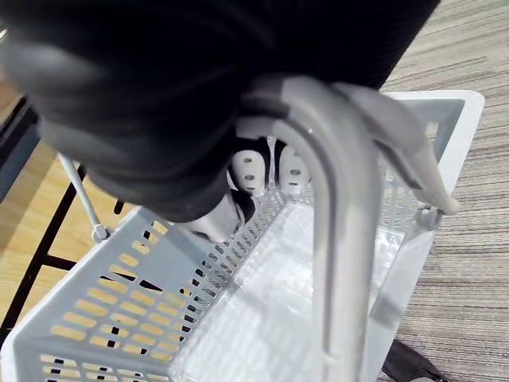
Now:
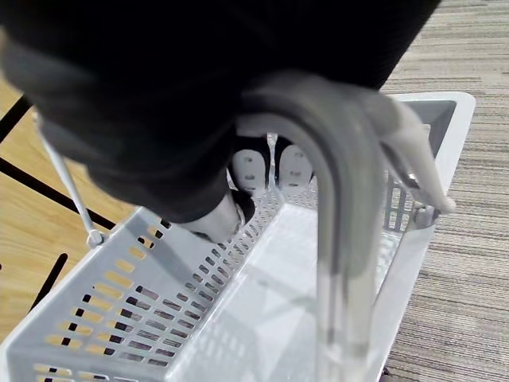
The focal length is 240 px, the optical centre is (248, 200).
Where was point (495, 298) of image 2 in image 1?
out of view
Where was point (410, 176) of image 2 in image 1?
on the gripper
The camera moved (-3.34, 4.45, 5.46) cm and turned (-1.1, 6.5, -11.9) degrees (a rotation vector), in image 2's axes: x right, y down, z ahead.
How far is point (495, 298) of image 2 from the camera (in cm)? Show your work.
In image 1: out of view, so can't triangulate
Depth by eye: about 49.2 cm
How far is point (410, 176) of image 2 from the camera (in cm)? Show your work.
In image 1: it moves with the camera, so can't triangulate
Depth by eye: about 10.0 cm
